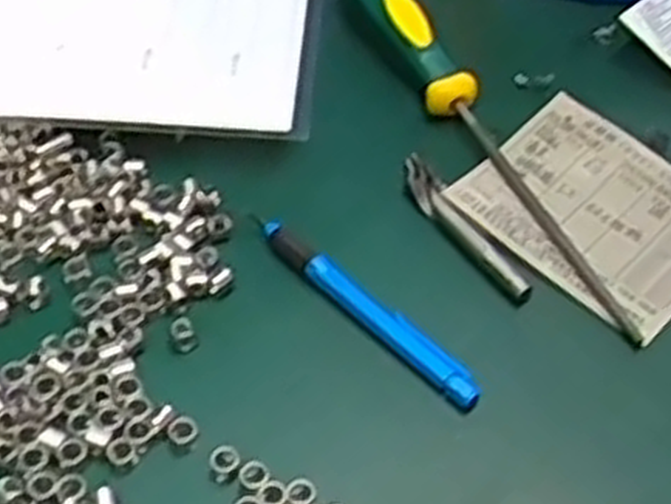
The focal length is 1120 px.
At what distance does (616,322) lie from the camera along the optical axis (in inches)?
18.08

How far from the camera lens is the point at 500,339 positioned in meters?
0.459

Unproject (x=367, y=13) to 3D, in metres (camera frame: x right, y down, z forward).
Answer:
(0.016, -0.121, 0.566)

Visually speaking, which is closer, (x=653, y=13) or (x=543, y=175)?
(x=543, y=175)

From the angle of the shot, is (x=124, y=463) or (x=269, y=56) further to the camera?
(x=269, y=56)

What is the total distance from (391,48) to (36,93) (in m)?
0.172

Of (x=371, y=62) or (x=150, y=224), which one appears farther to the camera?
(x=371, y=62)

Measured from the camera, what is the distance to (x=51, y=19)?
0.542 metres

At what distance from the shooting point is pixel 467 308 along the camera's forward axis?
1.547ft

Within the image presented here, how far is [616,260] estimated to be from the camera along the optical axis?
1.564 ft

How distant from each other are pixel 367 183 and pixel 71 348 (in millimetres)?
152

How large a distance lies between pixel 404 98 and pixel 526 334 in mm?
148

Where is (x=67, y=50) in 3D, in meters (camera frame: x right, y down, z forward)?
(-0.125, -0.094, 0.528)

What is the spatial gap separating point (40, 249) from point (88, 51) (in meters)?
0.107

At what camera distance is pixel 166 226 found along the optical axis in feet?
1.577

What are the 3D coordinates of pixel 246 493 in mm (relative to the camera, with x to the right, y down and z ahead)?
(-31, 86, 399)

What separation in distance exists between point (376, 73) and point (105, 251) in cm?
16.6

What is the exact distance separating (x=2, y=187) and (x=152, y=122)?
0.071 meters

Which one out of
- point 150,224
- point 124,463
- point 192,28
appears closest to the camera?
point 124,463

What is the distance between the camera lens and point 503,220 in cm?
48.7

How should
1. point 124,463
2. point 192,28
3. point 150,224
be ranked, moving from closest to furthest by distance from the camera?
point 124,463 → point 150,224 → point 192,28

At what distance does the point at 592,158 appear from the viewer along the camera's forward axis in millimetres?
516

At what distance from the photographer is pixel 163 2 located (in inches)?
21.79
